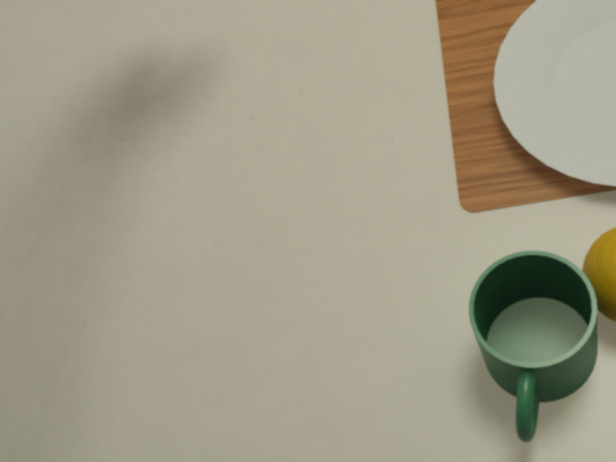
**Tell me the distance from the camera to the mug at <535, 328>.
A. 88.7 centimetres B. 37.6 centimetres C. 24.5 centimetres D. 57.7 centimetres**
D

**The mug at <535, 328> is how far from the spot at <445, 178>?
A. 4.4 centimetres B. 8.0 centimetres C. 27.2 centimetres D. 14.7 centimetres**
D

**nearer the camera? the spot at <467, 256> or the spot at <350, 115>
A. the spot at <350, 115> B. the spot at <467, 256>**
B

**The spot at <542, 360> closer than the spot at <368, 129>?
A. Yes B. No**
A

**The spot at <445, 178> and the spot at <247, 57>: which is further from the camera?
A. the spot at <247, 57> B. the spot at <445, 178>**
A

